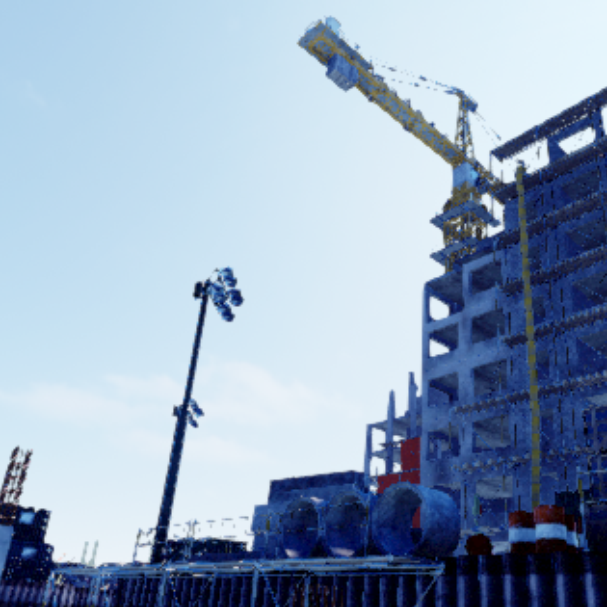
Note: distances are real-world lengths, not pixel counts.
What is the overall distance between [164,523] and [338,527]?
9.70m

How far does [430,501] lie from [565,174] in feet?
118

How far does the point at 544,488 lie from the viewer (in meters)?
37.9

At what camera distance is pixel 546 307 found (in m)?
39.9

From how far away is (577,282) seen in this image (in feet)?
128

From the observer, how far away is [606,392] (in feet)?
113

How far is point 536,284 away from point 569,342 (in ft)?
16.9

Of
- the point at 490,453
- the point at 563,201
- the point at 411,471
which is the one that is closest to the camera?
the point at 490,453

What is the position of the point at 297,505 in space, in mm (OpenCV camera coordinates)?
(-94, 5494, 16398)

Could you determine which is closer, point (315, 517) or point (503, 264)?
point (315, 517)

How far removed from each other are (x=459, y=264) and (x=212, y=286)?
34374 mm

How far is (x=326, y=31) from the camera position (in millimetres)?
57922

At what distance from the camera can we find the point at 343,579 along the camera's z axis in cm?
1340

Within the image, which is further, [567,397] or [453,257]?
[453,257]

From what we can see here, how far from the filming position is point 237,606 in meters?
15.9

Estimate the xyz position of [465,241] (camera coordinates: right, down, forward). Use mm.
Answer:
(16767, -6146, 62197)

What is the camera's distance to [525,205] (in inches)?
1645

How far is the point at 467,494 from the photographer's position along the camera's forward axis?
39232mm

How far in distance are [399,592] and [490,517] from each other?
2825 centimetres

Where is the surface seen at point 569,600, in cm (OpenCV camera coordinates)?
(432, 481, 936)

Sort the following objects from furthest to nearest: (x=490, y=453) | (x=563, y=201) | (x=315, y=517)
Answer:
(x=563, y=201)
(x=490, y=453)
(x=315, y=517)

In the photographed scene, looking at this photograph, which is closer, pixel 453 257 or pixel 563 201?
pixel 563 201

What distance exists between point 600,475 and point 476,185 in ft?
199
